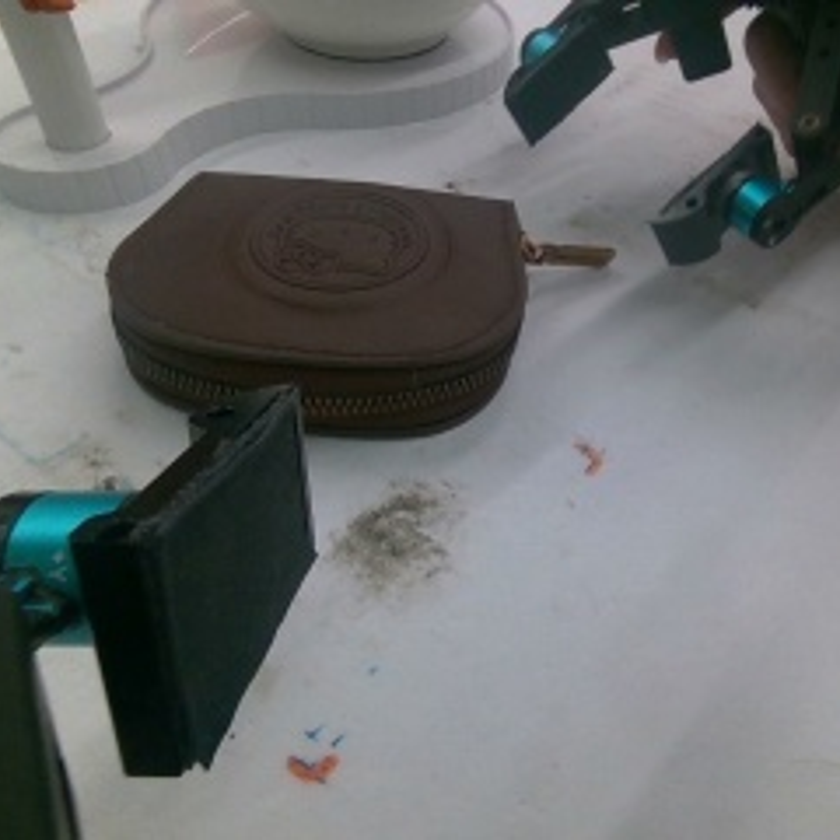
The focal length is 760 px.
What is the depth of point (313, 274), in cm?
19.8
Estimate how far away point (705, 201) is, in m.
0.21
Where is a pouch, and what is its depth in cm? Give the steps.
Position in the image: (330, 288)
Opposite edges: (111, 290), (520, 321)
Size in pixels = √((520 − 111)² + (321 − 290)²) = 410 px
True size ≈ 10.3 cm
Depth = focal length × true size ÷ size in pixels = 760 × 10.3 ÷ 410 = 19.1 cm
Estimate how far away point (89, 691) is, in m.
0.14
